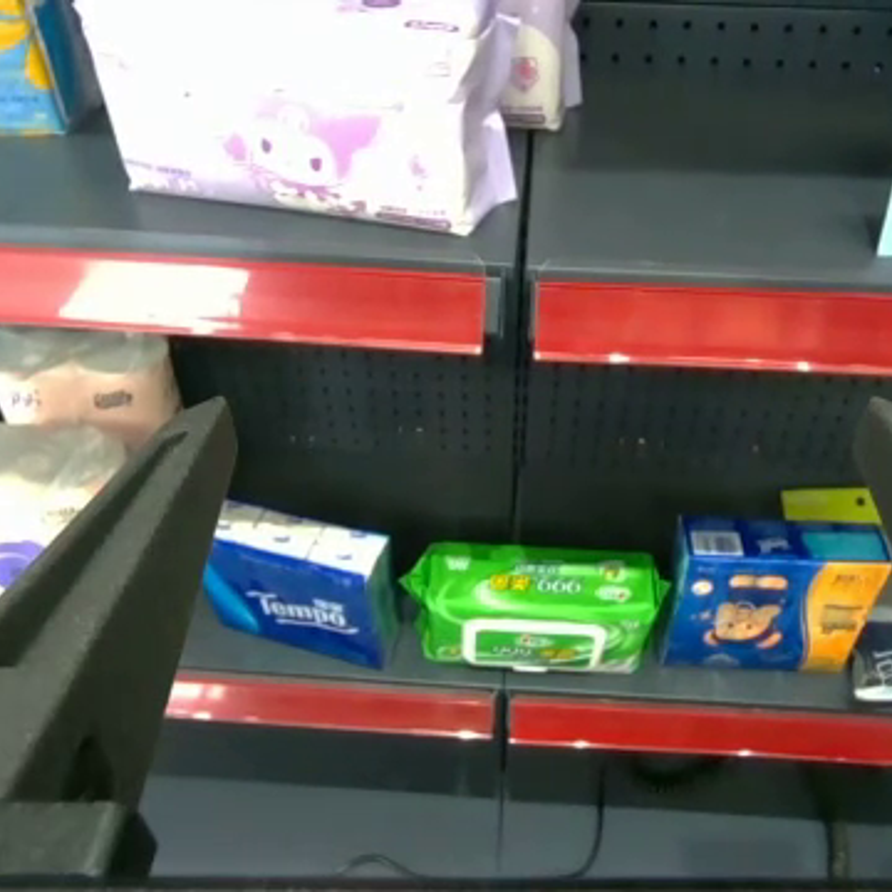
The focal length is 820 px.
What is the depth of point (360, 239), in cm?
41.4
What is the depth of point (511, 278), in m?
0.406
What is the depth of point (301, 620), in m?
0.638
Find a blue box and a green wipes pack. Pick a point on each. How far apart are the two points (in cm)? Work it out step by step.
Blue box: pixel (779, 581), depth ≈ 62.2 cm
Green wipes pack: pixel (531, 608), depth ≈ 62.4 cm
Gap in the image plane ≈ 19.0 cm
Depth gap = 62.4 - 62.2 = 0.2 cm
Straight-line distance = √(gap in the image plane² + depth gap²) = √(19.0² + 0.2²) = 19.0 cm
